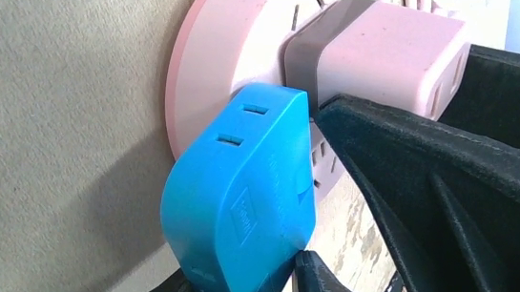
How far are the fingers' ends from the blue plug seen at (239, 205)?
58 mm
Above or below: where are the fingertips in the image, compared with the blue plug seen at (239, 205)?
below
